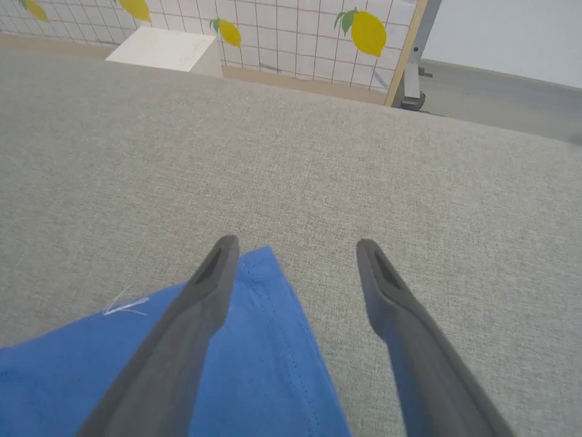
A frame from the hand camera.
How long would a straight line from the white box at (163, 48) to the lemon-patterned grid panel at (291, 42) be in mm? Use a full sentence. The estimated distance from the lemon-patterned grid panel at (291, 42) to the white box at (163, 48) is 314 mm.
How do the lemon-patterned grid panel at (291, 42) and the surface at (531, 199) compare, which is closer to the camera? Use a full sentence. Looking at the lemon-patterned grid panel at (291, 42) and the surface at (531, 199), what sits nearer the lens is the surface at (531, 199).
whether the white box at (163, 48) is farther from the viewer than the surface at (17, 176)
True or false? True
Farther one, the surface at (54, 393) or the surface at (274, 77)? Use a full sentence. Of the pair the surface at (54, 393) and the surface at (274, 77), the one farther out is the surface at (274, 77).
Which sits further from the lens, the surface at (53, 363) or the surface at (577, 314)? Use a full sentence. Between the surface at (577, 314) and the surface at (53, 363), the more distant from the lens is the surface at (577, 314).
